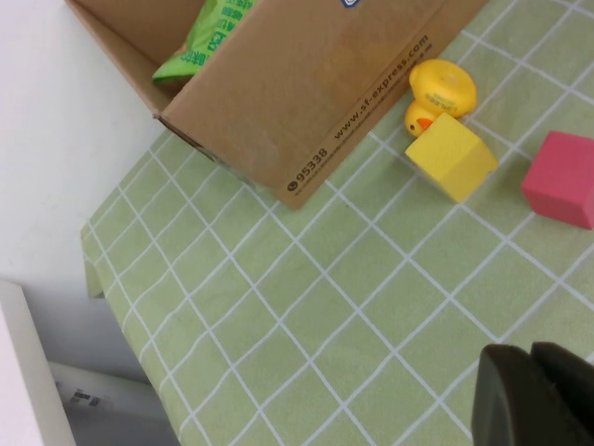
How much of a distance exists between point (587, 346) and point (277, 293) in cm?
21.4

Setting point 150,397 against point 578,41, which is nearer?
point 578,41

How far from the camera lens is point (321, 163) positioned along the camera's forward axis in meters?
0.463

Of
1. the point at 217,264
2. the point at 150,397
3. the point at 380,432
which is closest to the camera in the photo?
the point at 380,432

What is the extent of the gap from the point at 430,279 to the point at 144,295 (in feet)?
0.866

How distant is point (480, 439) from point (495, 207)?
12.05 inches

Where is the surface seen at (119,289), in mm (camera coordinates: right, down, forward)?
(-164, 61, 561)

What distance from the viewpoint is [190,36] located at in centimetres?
44.9

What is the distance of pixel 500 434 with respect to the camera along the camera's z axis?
95mm

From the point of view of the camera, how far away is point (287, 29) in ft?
1.206

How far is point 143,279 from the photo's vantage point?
549 mm

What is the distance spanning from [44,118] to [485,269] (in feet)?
1.336

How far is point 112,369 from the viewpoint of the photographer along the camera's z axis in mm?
811

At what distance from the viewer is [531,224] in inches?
14.95

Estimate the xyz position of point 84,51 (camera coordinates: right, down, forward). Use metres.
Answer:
(-0.187, -0.151, 0.540)

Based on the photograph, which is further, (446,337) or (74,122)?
(74,122)

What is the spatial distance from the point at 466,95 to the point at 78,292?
491mm

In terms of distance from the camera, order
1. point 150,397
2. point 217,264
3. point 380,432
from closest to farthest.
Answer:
1. point 380,432
2. point 217,264
3. point 150,397

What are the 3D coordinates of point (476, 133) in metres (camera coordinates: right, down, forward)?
(0.123, -0.061, 0.424)

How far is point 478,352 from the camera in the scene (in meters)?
0.366

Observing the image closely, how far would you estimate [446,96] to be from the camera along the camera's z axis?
408 mm

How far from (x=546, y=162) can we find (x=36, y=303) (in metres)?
0.554

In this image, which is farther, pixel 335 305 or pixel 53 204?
pixel 53 204
